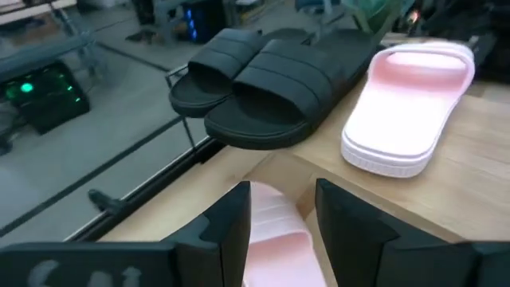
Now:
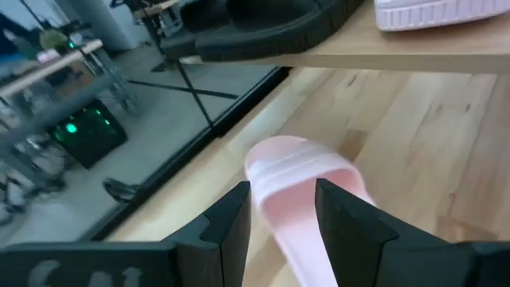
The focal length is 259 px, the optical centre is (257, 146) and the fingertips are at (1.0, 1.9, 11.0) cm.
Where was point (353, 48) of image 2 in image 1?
[320, 159]
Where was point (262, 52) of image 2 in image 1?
[253, 146]
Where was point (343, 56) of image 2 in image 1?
[313, 164]
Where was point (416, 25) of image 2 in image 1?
[362, 168]
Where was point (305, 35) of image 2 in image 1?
[289, 139]
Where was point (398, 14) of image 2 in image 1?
[353, 157]
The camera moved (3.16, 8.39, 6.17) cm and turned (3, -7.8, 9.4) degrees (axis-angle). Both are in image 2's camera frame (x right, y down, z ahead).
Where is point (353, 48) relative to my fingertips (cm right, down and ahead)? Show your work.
In image 1: (320, 159)
Lens distortion: small
Without the rotation = (320, 159) rotated by (-3, 7.8, -9.4) degrees = (361, 160)
Disparity in y = 160 - 48 = 112 px
Pixels from centre = 160 - 146 = 14 px
Depth = (focal length * move down - pixels from centre * move ahead) / disparity = (259 * 8.39 - 14 * 6.17) / 112 = (2173.01 - 86.38) / 112 = 2086.63 / 112 = 18.6 cm
Right of the camera = (x - centre x) * depth / focal length = (353 - 257) * 18.6 / 259 = 6.9 cm
Down from the camera = (y - centre y) * depth / focal length = (48 - 146) * 18.6 / 259 = -7.0 cm
From the fingertips = (right, down, depth) - fingertips = (6.9, -7.0, 18.6) - (1.0, 1.9, 11.0) = (5.9, -8.9, 7.6) cm
Between the fingers? no
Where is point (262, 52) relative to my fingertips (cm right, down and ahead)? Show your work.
In image 1: (253, 146)
Lens distortion: small
Without the rotation = (253, 146) rotated by (-3, 7.8, -9.4) degrees = (289, 157)
Disparity in y = 157 - 52 = 105 px
Pixels from centre = 157 - 146 = 11 px
Depth = (focal length * move down - pixels from centre * move ahead) / disparity = (259 * 8.39 - 11 * 6.17) / 105 = (2173.01 - 67.87) / 105 = 2105.14 / 105 = 20.0 cm
Right of the camera = (x - centre x) * depth / focal length = (262 - 257) * 20.0 / 259 = 0.4 cm
Down from the camera = (y - centre y) * depth / focal length = (52 - 146) * 20.0 / 259 = -7.3 cm
From the fingertips = (right, down, depth) - fingertips = (0.4, -7.3, 20.0) - (1.0, 1.9, 11.0) = (-0.6, -9.2, 9.0) cm
Between the fingers? no
